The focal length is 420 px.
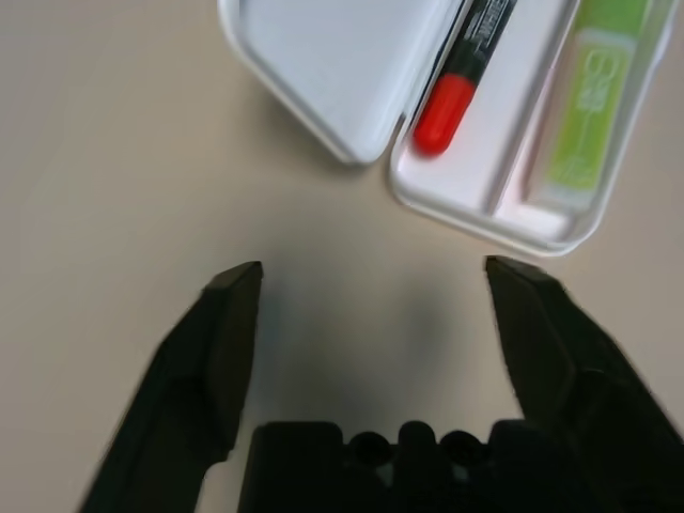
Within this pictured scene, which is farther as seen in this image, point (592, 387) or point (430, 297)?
point (430, 297)

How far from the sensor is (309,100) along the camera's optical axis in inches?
5.75

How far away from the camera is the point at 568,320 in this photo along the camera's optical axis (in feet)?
0.290

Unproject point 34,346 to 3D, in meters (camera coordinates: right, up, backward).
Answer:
(-0.131, -0.037, -0.178)

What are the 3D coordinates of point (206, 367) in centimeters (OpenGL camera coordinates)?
(-2.6, -2.1, -8.0)

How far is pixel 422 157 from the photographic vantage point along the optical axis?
0.181 metres

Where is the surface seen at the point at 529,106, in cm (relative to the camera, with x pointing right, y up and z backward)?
(8.1, 6.6, -18.2)

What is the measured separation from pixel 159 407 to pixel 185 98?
165mm

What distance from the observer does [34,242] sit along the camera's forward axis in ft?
0.613

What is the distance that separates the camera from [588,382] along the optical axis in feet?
0.255

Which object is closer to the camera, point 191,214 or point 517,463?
point 517,463

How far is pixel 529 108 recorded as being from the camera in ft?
0.596

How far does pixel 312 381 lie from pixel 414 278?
5.8 cm

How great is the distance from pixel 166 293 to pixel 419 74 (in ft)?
0.464

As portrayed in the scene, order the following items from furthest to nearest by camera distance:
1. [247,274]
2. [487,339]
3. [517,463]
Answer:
[487,339]
[247,274]
[517,463]

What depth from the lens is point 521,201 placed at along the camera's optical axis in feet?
0.571

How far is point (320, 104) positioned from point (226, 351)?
3.77 inches

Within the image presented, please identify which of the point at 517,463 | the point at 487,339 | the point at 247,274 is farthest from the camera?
the point at 487,339

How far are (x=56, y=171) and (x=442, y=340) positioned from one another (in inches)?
7.39

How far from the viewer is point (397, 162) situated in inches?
7.08

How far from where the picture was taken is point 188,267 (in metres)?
0.180

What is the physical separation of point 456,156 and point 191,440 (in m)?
0.148
